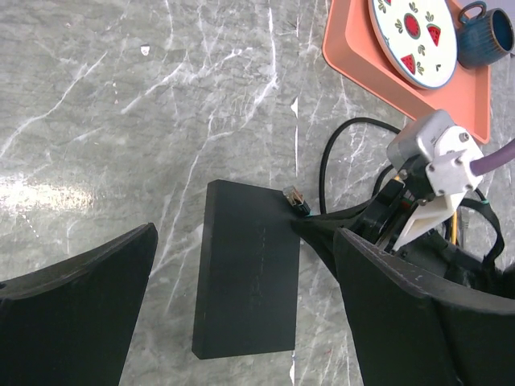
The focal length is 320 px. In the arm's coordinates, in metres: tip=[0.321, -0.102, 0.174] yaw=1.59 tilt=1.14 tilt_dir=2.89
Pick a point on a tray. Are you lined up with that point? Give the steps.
Tray: at (351, 48)
Going straight down, the gripper lands at: (161, 242)
Error right in the image ≈ 0.201 m
Error up in the image ≈ 0.242 m
Image right, in the arm's axes = (cos(yaw), sin(yaw)) = (cos(1.59), sin(1.59)) = (-0.019, 1.000)
Image up, in the arm's axes = (-sin(yaw), cos(yaw)) = (-1.000, -0.019)
Move = error right × image right + error up × image up = 0.201 × (-0.019, 1.000) + 0.242 × (-1.000, -0.019) = (-0.246, 0.196) m
Target = tip + move = (0.321, -0.102) + (-0.246, 0.196) = (0.075, 0.094) m
Distance to move = √((-0.246)² + 0.196²) = 0.315 m
Lined up (within 0.02 m)? 0.315 ≥ 0.02, so no
